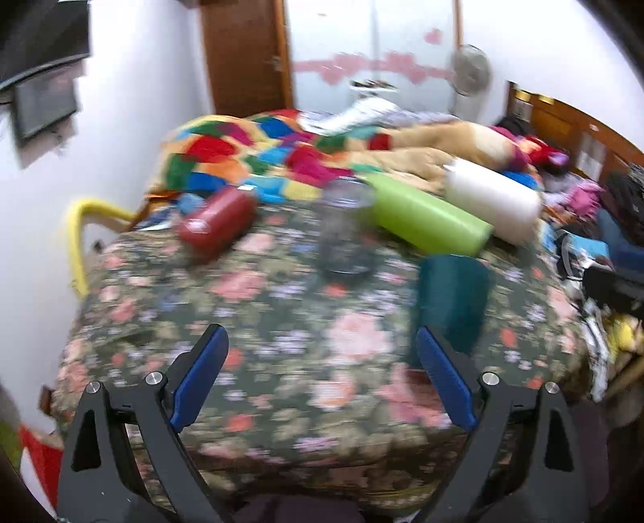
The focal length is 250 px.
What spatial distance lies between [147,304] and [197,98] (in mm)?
2729

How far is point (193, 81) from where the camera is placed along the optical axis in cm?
184.5

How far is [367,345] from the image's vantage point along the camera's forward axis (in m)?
0.210

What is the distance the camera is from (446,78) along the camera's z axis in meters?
1.574

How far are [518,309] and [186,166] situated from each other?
807 millimetres

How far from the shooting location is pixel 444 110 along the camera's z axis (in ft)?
5.850

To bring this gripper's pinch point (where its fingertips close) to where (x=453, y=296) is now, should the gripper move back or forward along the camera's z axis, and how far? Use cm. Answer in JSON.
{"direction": "forward", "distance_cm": 2.7}

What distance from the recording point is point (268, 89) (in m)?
2.145

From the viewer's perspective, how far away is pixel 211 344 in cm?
9.2

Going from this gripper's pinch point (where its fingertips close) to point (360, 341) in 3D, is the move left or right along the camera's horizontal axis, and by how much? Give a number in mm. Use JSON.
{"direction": "right", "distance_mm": 34}

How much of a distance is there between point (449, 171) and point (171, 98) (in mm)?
2337

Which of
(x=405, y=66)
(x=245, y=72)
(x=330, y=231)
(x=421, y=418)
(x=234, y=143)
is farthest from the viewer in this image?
(x=245, y=72)

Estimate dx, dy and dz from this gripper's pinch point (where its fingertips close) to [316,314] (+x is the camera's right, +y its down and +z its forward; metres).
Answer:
(-0.007, 0.018, 0.106)

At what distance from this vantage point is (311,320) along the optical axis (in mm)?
232

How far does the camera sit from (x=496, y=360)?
0.179 metres

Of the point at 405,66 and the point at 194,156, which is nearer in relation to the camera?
the point at 194,156

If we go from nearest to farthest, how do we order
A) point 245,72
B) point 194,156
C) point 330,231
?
point 330,231
point 194,156
point 245,72

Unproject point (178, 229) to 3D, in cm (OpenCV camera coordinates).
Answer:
(-17.7, -3.6, 26.5)

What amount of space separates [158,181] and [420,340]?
2.856ft

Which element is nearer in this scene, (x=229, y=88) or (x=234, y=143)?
(x=234, y=143)

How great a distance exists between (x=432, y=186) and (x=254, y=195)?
448 mm

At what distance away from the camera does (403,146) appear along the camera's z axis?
68.6 centimetres

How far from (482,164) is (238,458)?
0.824 meters

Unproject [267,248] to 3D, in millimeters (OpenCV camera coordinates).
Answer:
(-71, -15, 310)

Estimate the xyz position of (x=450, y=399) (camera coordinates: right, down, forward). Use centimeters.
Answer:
(4.7, 5.2, 7.2)

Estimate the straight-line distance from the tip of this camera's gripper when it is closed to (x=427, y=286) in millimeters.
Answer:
92

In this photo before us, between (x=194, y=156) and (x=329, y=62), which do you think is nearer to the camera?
(x=194, y=156)
